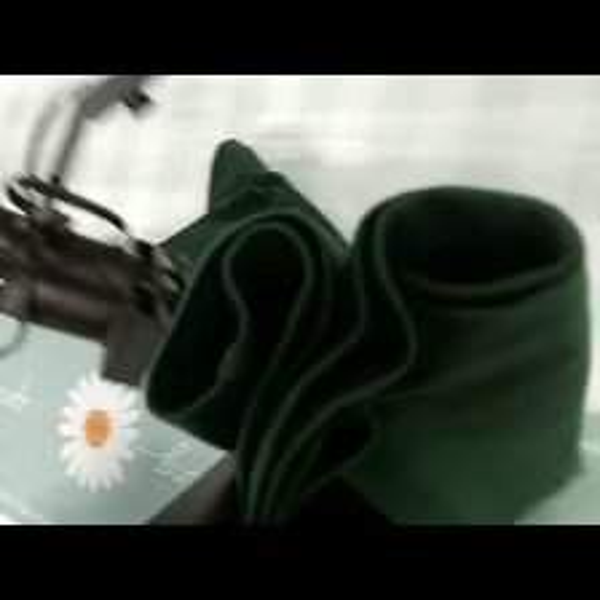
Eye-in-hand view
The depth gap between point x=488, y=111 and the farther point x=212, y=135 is 0.15 meters.
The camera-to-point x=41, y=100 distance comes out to 0.77 meters.
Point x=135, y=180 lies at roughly 0.65 meters from the camera.
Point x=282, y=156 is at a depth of 0.54 meters.
